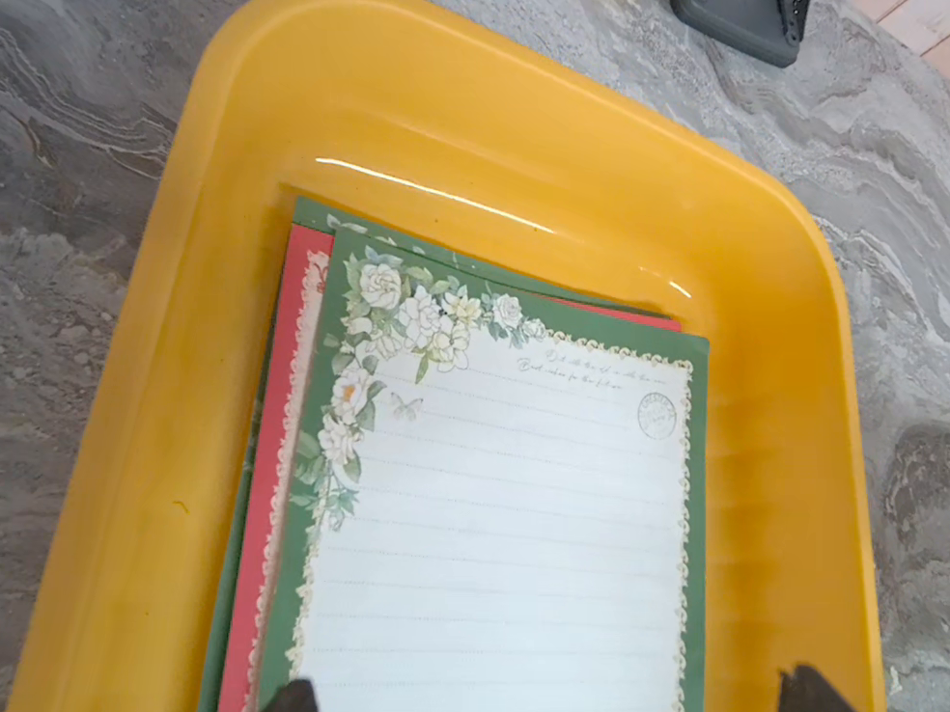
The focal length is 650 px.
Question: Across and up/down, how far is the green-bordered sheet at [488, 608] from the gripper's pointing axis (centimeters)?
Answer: 2.2 cm left and 9.2 cm down.

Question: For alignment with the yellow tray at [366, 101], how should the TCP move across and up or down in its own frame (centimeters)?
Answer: 6.3 cm left and 5.4 cm up.

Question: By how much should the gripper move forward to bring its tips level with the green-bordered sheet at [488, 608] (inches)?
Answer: 3.8 in.

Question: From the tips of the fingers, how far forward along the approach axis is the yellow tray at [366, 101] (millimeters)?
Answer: 166 mm.

